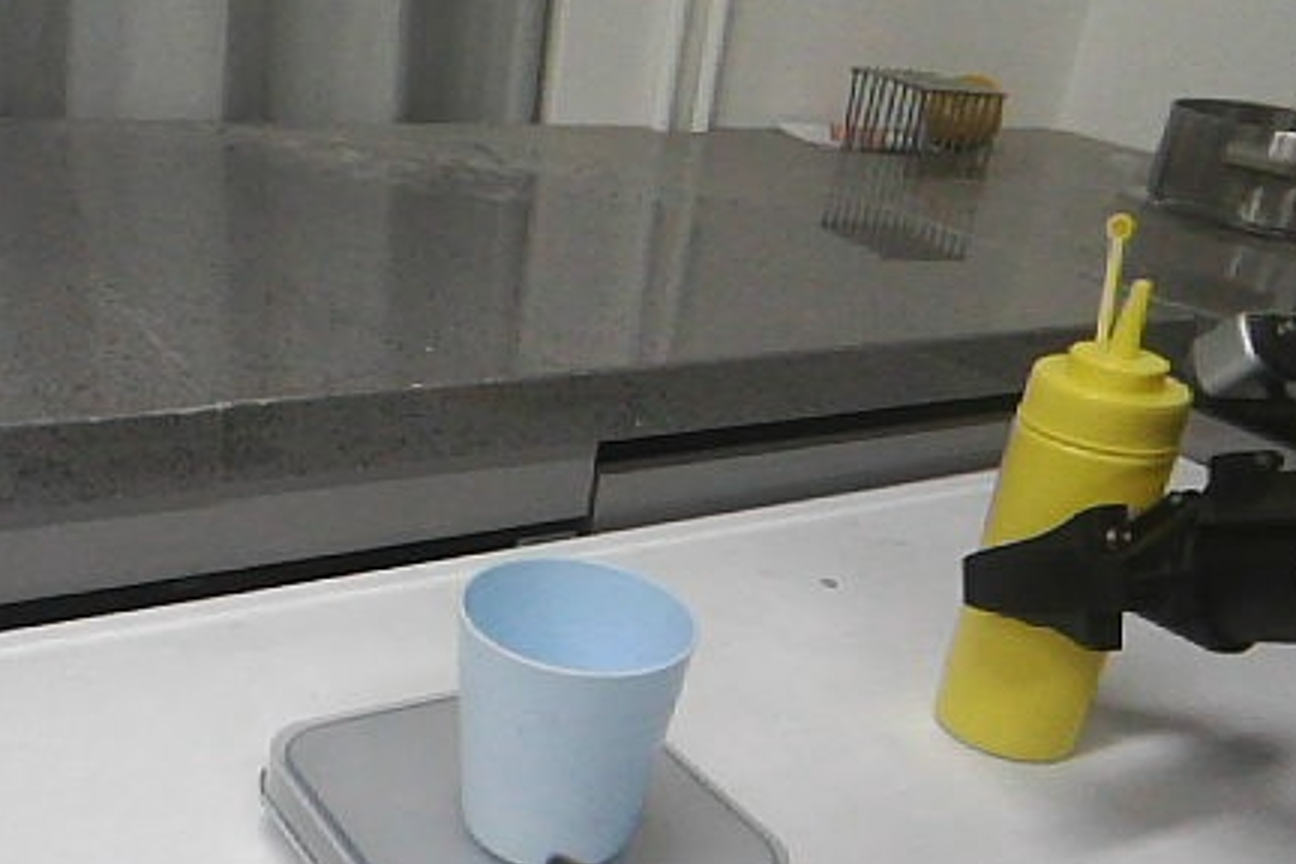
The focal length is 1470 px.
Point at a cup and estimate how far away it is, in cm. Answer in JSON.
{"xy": [577, 646], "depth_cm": 49.1}
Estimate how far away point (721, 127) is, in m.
1.49
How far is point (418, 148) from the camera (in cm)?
121.5
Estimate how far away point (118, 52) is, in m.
1.20
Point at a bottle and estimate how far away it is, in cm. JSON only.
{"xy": [1105, 412], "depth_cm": 56.0}
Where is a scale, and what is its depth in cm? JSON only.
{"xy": [358, 787], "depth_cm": 50.1}
